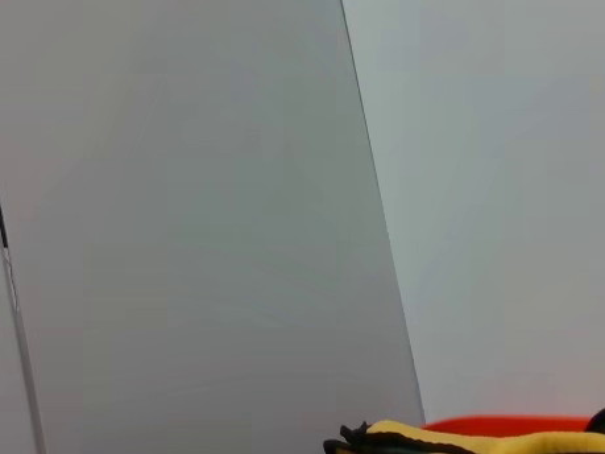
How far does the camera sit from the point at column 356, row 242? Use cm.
Around 88.1 centimetres.
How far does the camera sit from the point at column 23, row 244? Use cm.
Around 77.5 centimetres.
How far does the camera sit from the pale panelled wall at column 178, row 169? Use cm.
Around 83.1 centimetres.
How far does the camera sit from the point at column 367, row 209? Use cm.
Around 89.3 centimetres.
